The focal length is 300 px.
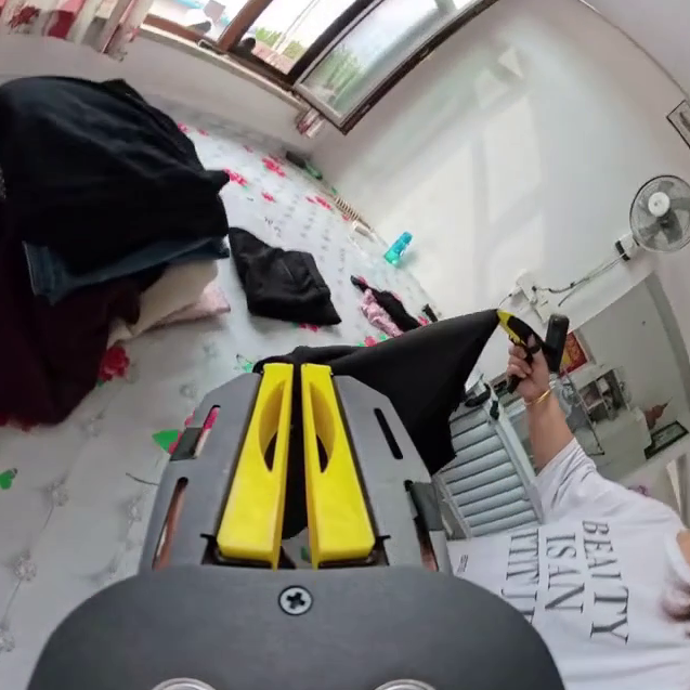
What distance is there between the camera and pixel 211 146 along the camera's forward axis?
1367mm

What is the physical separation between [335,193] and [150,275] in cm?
213.5

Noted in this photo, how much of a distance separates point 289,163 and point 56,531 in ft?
8.23

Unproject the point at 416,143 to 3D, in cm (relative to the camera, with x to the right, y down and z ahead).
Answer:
(55.2, -144.9, 193.4)

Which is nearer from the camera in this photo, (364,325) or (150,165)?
(150,165)

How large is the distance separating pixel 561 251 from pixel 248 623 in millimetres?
2259

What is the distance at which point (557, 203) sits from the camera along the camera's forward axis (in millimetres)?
1606

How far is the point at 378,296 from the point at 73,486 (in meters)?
1.40

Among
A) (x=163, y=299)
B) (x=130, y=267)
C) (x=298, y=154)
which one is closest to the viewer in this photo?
(x=130, y=267)

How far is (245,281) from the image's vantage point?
86.8cm

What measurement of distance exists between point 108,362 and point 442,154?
2.27 meters

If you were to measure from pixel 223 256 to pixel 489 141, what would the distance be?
2038 millimetres

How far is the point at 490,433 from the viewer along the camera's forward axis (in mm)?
2028

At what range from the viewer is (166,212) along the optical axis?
1.333ft

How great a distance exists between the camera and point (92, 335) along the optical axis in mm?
409

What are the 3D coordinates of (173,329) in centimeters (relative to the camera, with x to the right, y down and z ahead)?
(-39.2, -4.0, 63.2)

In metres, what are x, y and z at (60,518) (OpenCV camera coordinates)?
(-0.422, 0.259, 0.277)

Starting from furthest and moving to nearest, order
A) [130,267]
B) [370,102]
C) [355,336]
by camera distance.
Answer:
[370,102], [355,336], [130,267]

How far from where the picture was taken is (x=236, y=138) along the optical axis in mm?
1685

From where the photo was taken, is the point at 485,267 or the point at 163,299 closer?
the point at 163,299

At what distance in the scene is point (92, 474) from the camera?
35.3 centimetres

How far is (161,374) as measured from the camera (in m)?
0.55

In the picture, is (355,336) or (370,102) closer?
(355,336)
